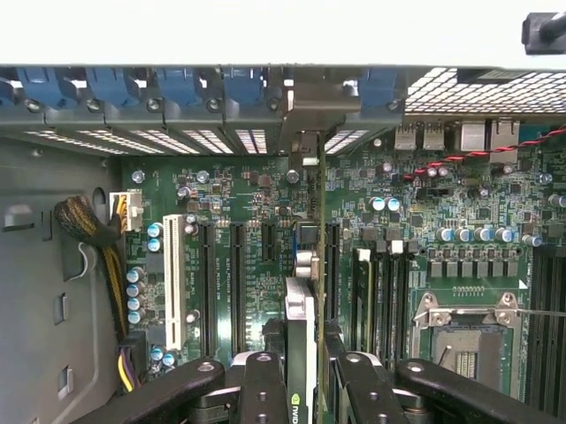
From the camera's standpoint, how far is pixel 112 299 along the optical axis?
0.729ft

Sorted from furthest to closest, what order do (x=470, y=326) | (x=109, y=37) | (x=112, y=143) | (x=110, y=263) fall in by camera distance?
1. (x=470, y=326)
2. (x=110, y=263)
3. (x=112, y=143)
4. (x=109, y=37)

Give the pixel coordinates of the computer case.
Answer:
[44,221]

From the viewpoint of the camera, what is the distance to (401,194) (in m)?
0.232

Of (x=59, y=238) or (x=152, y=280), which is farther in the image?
(x=152, y=280)

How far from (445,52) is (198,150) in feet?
0.485

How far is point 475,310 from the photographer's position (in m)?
0.232

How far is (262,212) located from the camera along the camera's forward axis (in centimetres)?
23.0

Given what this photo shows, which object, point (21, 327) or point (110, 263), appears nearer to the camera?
point (21, 327)

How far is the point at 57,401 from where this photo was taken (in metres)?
0.170

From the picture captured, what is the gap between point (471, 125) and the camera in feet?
0.662

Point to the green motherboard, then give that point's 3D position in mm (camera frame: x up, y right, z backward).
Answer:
(256, 177), at (26, -16, -228)

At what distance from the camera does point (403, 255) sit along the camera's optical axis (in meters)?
0.226

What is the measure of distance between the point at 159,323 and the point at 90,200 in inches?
3.63

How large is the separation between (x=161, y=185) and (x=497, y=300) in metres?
0.241

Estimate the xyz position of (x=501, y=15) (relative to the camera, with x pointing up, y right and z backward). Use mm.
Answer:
(46, 50, -78)

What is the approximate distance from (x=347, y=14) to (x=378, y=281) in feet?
0.613

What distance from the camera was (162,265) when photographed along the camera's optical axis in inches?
8.87

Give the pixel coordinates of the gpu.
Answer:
[301,349]

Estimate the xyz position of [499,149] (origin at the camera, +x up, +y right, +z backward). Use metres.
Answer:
(0.034, 0.110, -0.175)
